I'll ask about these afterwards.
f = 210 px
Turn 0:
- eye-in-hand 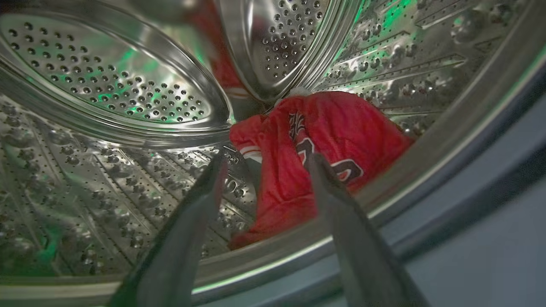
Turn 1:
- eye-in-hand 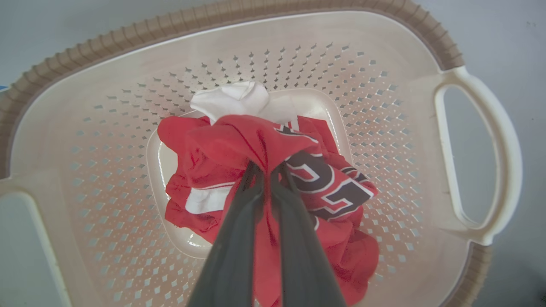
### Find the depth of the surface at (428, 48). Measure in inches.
5.8

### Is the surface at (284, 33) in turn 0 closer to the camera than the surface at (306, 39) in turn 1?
No.

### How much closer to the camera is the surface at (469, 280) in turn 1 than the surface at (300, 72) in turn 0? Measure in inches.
9.2

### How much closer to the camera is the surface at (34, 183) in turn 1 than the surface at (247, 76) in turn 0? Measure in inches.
9.7

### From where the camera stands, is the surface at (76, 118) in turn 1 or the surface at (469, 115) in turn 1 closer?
surface at (76, 118) in turn 1

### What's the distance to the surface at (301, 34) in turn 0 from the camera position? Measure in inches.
13.6

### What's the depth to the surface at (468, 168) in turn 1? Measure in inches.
11.6

